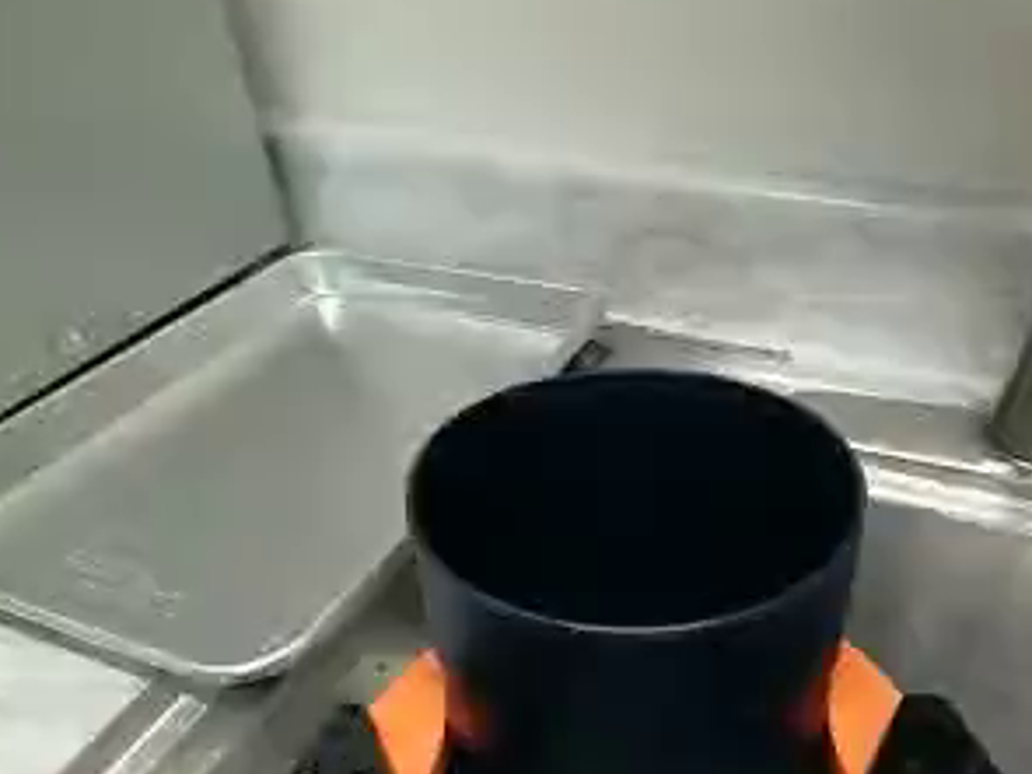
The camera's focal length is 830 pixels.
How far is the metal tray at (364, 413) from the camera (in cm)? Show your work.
Real size ≈ 33.7 cm
Opposite edges: (16, 619), (577, 288)
Size in pixels = √((577 - 16)² + (619 - 288)²) = 651 px
Distance from the camera = focal length · real size / size in pixels = 830 · 33.7 / 651 = 43.0 cm
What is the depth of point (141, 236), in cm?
45.4
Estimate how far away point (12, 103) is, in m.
0.374
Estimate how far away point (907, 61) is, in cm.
42.7
